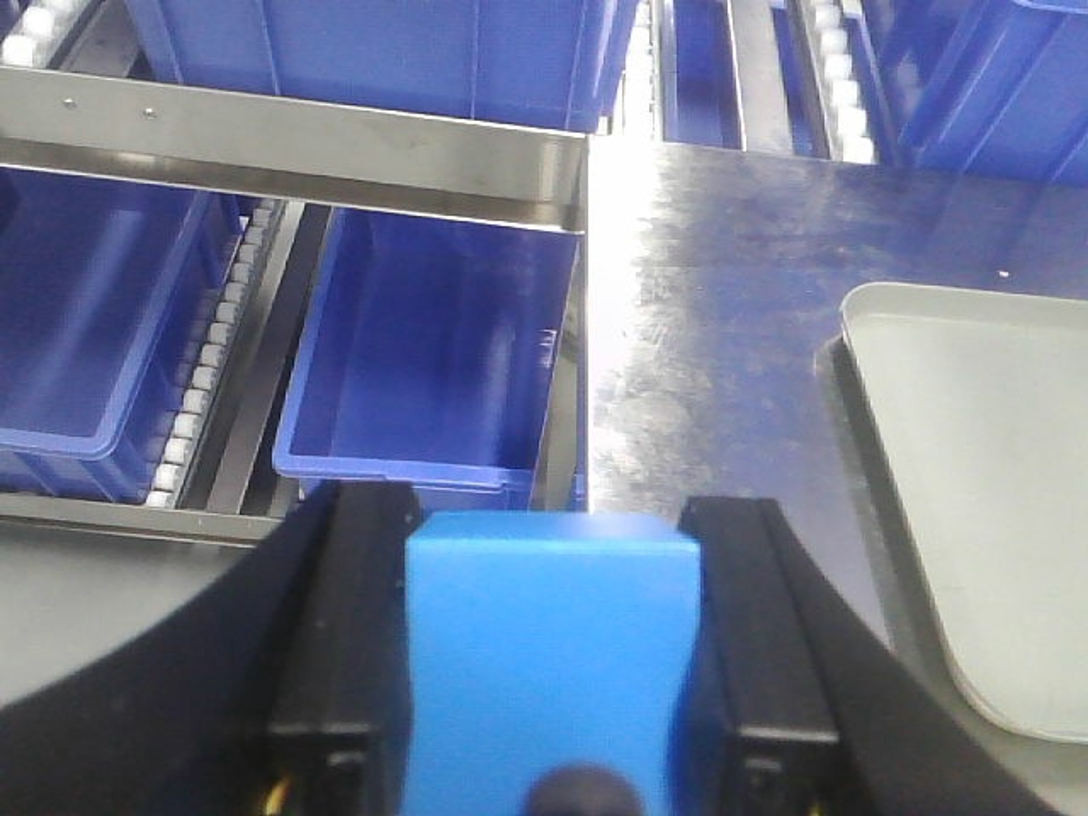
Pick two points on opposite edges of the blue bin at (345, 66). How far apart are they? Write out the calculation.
True span ≈ 32.0 cm
Endpoints: (152, 66), (621, 66)
Span in the image = 621 - 152 = 469 px
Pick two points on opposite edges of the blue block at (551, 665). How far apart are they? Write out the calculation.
True span ≈ 3.0 cm
Endpoints: (410, 662), (687, 668)
Span in the image = sqrt((687 - 410)^2 + (668 - 662)^2) = 277 px
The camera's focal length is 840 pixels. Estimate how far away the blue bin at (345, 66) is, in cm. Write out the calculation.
Distance from the camera = focal length * true span / span in the image = 840 * 32.0 / 469 = 57.3 cm
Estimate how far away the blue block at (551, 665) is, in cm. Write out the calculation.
Distance from the camera = focal length * true span / span in the image = 840 * 3.0 / 277 = 9.1 cm
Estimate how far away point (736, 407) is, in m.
0.423
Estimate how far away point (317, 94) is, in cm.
59.1
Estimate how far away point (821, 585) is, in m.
0.096
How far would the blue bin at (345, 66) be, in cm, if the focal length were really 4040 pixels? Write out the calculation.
Distance from the camera = focal length * true span / span in the image = 4040 * 32.0 / 469 = 275.7 cm
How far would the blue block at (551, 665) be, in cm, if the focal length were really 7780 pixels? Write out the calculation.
Distance from the camera = focal length * true span / span in the image = 7780 * 3.0 / 277 = 84.3 cm
